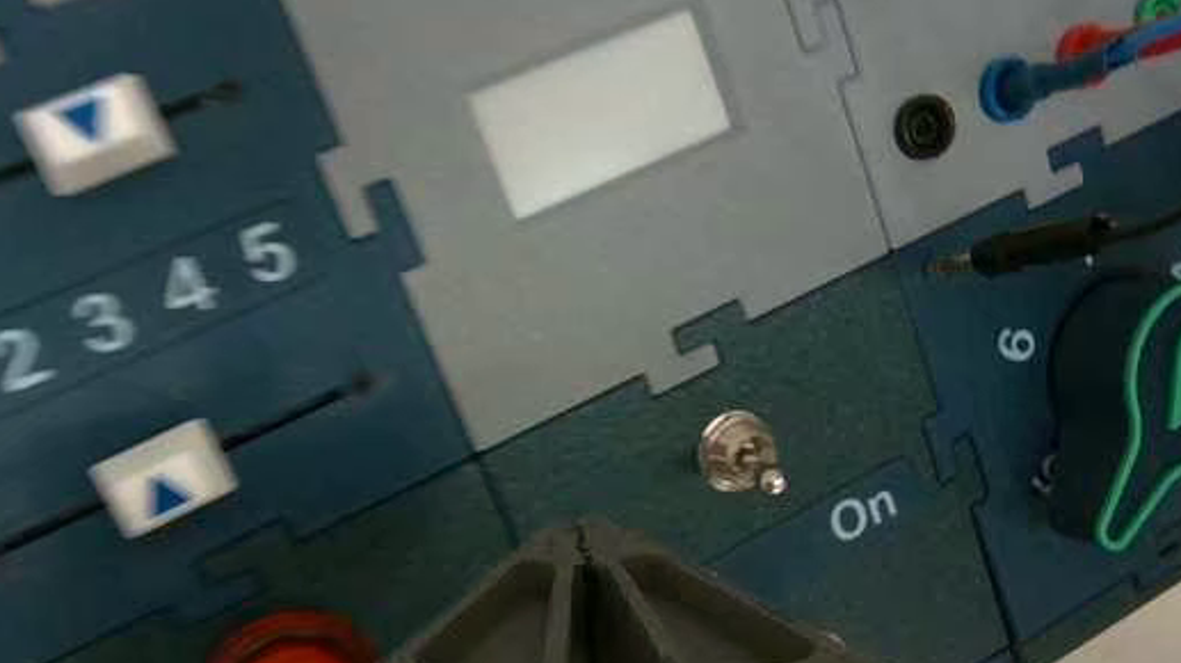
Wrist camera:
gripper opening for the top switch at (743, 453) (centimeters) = 1.7
